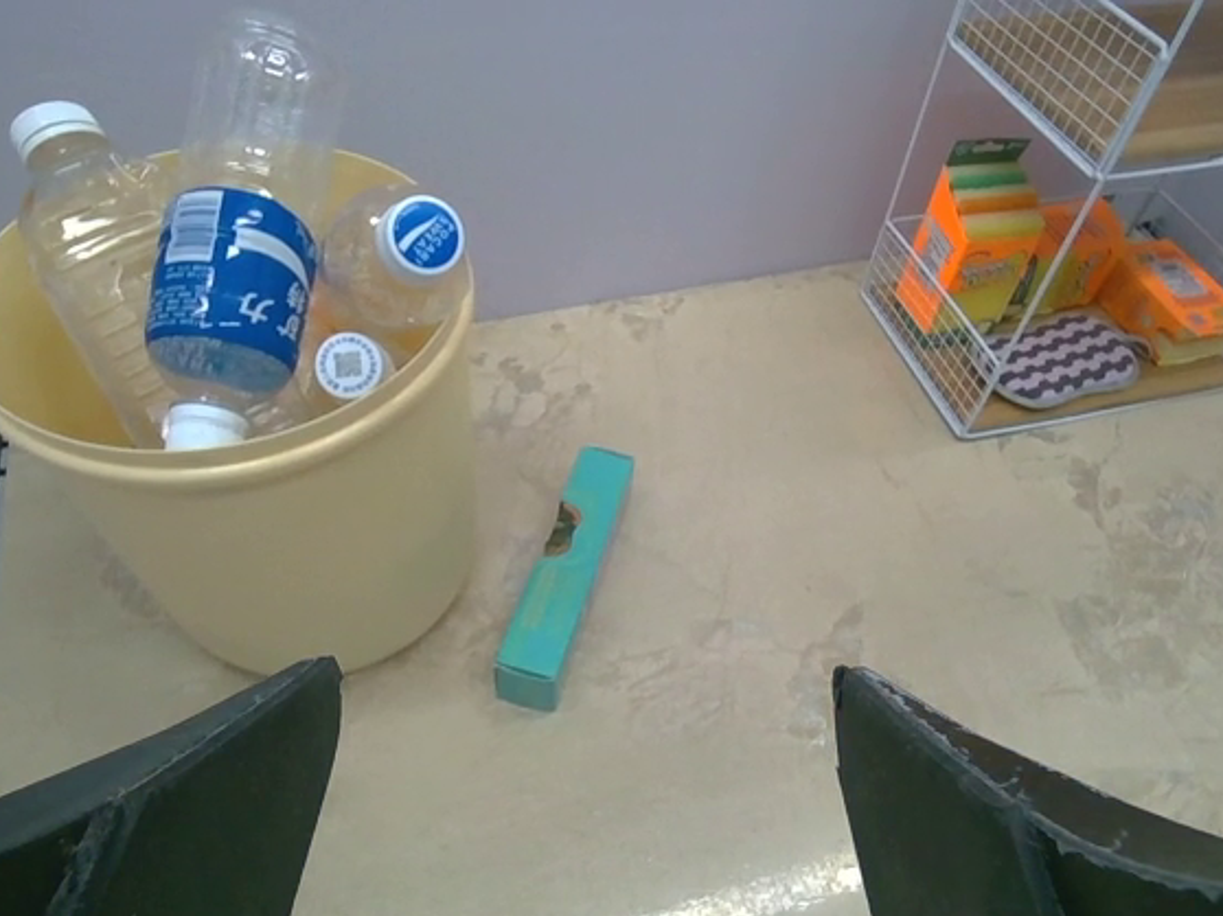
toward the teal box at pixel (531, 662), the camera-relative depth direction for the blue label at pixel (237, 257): farther
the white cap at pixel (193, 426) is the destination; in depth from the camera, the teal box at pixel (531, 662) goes closer
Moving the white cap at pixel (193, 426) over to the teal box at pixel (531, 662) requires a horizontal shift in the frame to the right.
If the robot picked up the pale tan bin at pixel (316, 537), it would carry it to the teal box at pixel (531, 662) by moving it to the right in the frame.
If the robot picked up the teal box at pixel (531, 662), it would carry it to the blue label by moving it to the left in the frame.
